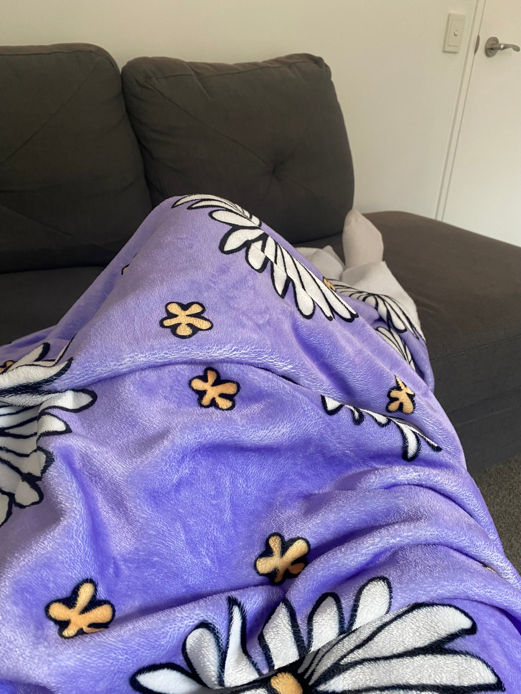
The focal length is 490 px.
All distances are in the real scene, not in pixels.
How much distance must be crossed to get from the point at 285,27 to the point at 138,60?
20.9 inches

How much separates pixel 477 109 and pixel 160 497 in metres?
2.00

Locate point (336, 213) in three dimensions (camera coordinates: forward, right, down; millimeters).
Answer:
(1363, 210, -372)

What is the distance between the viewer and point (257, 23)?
55.2 inches

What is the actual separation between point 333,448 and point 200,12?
1.32 m

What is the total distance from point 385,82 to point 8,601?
1803 mm

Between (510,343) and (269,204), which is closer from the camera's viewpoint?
(510,343)

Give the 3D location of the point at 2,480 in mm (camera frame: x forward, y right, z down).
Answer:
(474, -249, 129)

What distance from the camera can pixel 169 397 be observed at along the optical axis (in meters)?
0.47

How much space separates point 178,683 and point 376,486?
23cm

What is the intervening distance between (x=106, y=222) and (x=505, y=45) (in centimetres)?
159

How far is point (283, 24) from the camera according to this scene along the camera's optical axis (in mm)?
1438

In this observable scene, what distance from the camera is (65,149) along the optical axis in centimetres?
105

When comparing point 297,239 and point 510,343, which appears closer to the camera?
point 510,343

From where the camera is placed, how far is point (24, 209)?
3.43 feet

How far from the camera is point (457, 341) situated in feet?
2.94

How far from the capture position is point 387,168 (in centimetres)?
182

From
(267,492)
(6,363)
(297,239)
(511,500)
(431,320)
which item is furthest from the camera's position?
(297,239)

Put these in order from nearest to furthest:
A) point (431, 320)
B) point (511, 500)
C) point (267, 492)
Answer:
point (267, 492) < point (431, 320) < point (511, 500)

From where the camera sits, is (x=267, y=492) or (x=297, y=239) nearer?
(x=267, y=492)

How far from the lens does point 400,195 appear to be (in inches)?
75.0

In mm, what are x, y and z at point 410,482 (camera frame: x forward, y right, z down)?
(464, 141, 128)

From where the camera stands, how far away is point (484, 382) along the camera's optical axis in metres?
0.96
